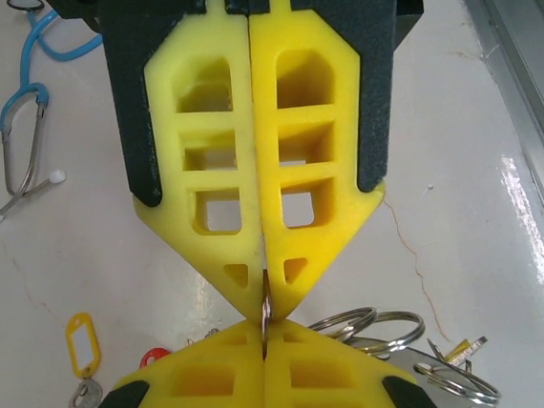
The distance from the thin silvery strip at [264, 307] to the spot at [237, 28] is 55 mm.
Of the spot at [331, 246] and the spot at [171, 302], the lower depth value goes to the spot at [331, 246].
From the lens, the thin silvery strip at [264, 307] is about 80 mm away.
When the spot at [277, 241] and the yellow-tagged key at [82, 359] are compared by distance to the camera, the closer is the spot at [277, 241].
Of the spot at [59, 221] and the spot at [255, 207], the one sitting further away is the spot at [59, 221].
The distance between the lens and the spot at [378, 171] is 73 mm.
A straight line from the spot at [171, 302] to the yellow-tagged key at [82, 359] would be 75 mm long.
A string stretched from the spot at [255, 207] to the spot at [277, 241] would measure 8 mm.
